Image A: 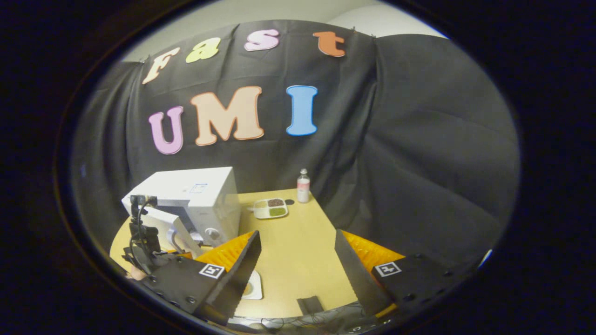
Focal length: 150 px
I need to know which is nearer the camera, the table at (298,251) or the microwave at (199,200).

The microwave

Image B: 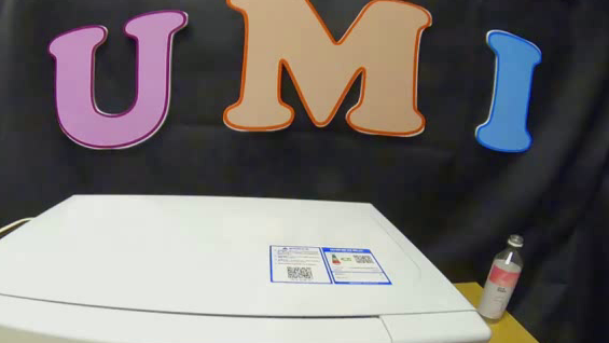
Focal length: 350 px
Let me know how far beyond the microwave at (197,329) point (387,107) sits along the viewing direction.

43.4 centimeters

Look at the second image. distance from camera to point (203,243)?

23.8 centimeters

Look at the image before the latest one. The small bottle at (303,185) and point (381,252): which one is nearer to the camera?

Point (381,252)

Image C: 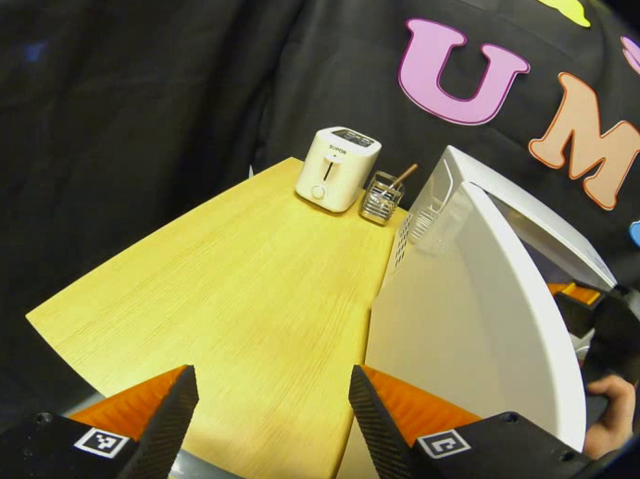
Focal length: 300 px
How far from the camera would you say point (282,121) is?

77.3 centimeters

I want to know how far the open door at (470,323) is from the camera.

18.6 centimeters

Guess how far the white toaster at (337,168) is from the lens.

56.4 centimeters

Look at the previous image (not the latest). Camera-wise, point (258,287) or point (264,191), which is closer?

Point (258,287)

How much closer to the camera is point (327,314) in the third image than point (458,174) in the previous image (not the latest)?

22.5 centimeters

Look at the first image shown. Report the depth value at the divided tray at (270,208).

70.3 centimeters

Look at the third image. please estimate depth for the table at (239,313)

33.4 centimeters

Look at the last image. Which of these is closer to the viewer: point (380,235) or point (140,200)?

Point (140,200)

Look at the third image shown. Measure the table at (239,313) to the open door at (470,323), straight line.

25.6 centimeters

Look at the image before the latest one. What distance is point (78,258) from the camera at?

19.2 centimeters

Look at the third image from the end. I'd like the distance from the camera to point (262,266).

38.7 centimeters

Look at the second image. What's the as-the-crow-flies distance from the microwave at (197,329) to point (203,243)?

10.3 centimeters

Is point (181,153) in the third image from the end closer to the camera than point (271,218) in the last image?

No

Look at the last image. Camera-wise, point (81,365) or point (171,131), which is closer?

Point (81,365)

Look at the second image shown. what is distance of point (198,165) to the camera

57.7 centimeters

